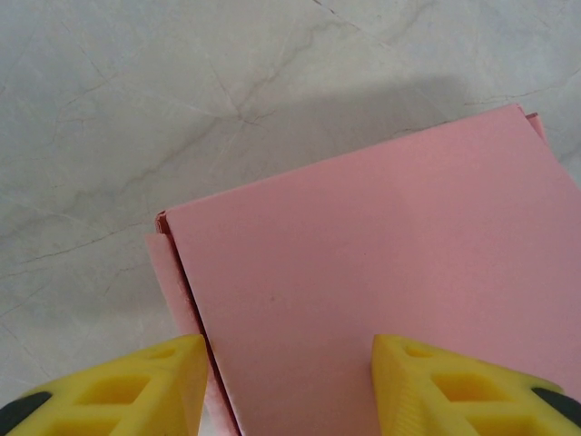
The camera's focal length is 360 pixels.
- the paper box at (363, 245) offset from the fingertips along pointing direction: 2.7 centimeters.
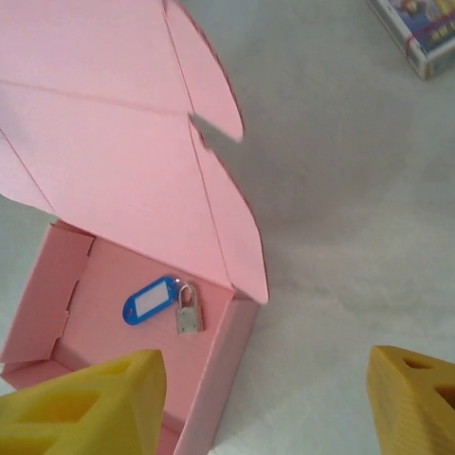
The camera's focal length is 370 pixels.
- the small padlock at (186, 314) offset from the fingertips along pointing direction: 13.2 centimeters.
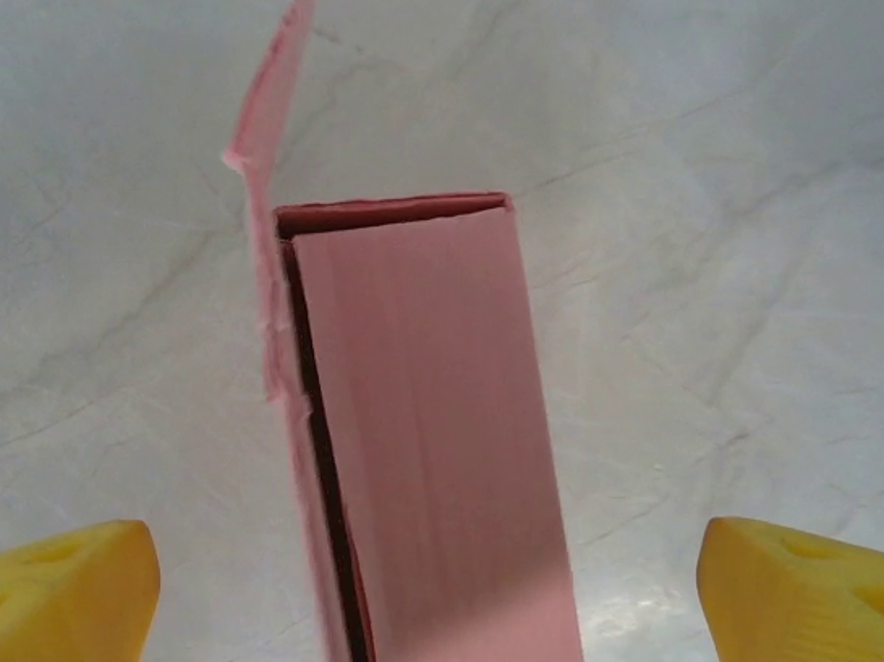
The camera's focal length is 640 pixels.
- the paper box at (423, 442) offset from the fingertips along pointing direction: 1.5 centimeters.
